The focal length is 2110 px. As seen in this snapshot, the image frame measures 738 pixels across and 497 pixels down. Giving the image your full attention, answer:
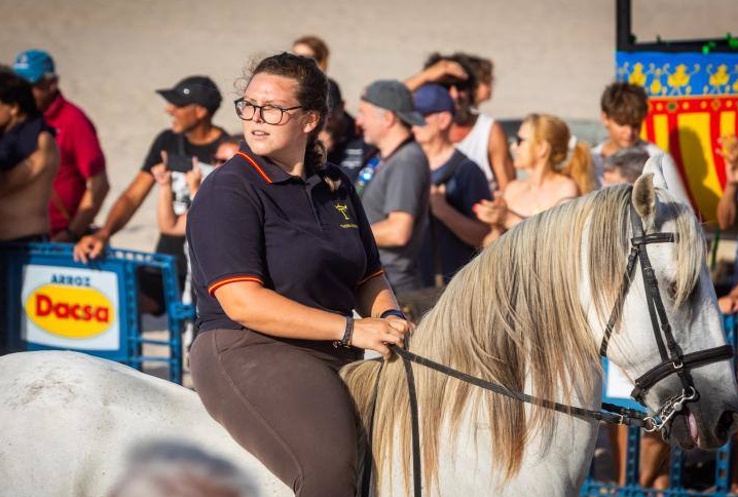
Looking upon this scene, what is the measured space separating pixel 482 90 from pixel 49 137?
6447 mm

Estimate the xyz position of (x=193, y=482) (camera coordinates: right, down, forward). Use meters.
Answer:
(-0.26, 0.35, 3.14)

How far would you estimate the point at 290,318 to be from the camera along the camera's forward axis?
19.9ft

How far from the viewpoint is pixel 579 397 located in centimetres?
629

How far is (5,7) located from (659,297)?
48.0 m

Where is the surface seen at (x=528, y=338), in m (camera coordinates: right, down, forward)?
(0.47, 0.26, 6.22)

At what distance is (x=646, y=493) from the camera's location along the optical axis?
11630 mm

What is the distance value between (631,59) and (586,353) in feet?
27.9

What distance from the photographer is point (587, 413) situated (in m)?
6.28

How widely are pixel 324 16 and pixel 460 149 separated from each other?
41.4 meters

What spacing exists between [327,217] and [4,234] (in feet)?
22.8

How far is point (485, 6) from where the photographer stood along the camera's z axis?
6078 centimetres

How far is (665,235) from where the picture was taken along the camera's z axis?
19.7ft

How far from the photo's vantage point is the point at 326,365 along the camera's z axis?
21.2 ft

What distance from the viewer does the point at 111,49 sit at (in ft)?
155

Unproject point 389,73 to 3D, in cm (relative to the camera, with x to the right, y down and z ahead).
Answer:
(41, -362, 4360)

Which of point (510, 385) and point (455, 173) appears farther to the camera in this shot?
point (455, 173)

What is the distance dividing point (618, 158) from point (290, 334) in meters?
5.97

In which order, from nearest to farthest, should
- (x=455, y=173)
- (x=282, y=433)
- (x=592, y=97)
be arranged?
(x=282, y=433), (x=455, y=173), (x=592, y=97)

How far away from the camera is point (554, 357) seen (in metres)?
6.22

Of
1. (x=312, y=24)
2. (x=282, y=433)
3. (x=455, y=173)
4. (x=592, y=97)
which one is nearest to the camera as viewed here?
(x=282, y=433)

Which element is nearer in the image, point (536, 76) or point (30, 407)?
point (30, 407)
